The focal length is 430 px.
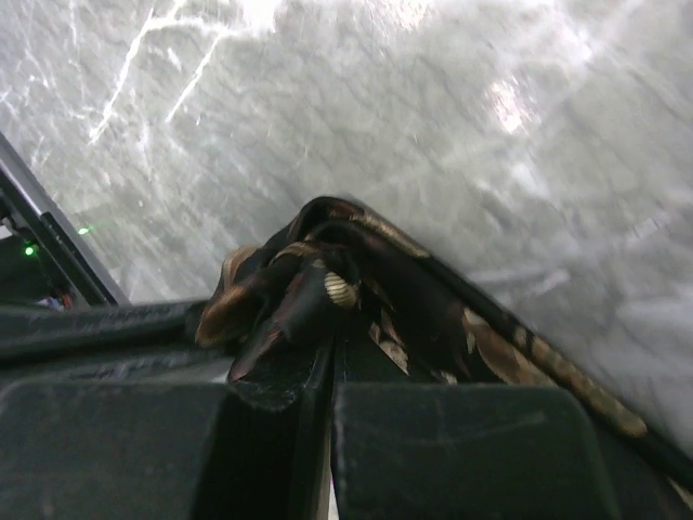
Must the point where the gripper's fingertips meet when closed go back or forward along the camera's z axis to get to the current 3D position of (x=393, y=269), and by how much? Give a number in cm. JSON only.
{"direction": "back", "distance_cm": 1.9}

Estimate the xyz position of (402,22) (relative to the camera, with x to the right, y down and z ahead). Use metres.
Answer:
(0.011, -0.057, 0.102)

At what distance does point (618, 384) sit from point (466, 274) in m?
0.05

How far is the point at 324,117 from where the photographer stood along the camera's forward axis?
129mm

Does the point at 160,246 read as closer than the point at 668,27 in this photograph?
No

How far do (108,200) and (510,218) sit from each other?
247 millimetres

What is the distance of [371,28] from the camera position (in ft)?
0.35

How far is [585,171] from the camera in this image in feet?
0.30

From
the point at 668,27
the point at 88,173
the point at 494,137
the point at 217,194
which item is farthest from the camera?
the point at 88,173

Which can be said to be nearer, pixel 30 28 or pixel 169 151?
pixel 169 151

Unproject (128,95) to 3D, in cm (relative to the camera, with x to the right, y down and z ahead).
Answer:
(-10.4, -7.4, 19.4)

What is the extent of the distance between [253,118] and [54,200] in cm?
26.9

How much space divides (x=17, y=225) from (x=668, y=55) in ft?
1.54

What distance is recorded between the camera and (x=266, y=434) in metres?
0.05

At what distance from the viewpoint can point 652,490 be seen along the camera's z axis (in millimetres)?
106

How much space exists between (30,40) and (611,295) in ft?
0.99

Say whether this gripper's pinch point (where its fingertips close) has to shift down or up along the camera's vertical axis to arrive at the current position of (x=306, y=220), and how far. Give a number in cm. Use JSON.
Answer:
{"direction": "up", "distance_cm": 3.1}

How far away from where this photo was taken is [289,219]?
160mm

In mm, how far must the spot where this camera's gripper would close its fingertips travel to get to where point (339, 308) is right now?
50

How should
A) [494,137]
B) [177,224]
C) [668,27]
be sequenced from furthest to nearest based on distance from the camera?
[177,224]
[494,137]
[668,27]

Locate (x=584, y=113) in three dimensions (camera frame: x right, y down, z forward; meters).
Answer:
(0.047, -0.030, 0.087)

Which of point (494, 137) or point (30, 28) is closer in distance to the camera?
point (494, 137)

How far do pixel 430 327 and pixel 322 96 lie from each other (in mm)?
77

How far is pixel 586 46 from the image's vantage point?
82 mm

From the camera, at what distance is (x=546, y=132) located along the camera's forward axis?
0.09m

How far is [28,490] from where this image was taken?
29mm

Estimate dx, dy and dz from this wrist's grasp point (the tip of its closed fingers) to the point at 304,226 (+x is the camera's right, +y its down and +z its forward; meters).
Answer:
(-0.011, -0.029, -0.005)
